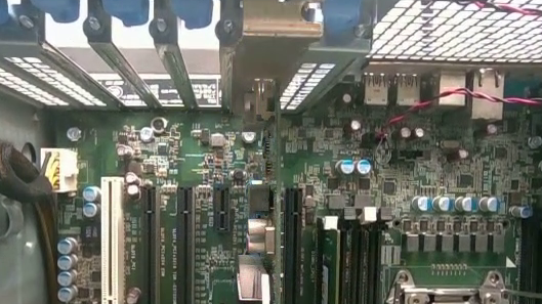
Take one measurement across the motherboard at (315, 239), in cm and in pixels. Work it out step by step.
Actual size ≈ 27.8 cm
Edge pixels: (58, 221), (525, 255)
Size in pixels = sqrt((525 - 58)^2 + (255 - 221)^2) = 468 px
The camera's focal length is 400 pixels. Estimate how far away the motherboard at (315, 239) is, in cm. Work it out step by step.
Depth = focal length * actual size / size in pixels = 400 * 27.8 / 468 = 23.8 cm
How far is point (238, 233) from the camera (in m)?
0.236
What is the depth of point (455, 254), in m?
0.239
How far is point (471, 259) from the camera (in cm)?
24.0
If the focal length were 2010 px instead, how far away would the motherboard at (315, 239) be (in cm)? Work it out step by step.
Depth = focal length * actual size / size in pixels = 2010 * 27.8 / 468 = 119.4 cm
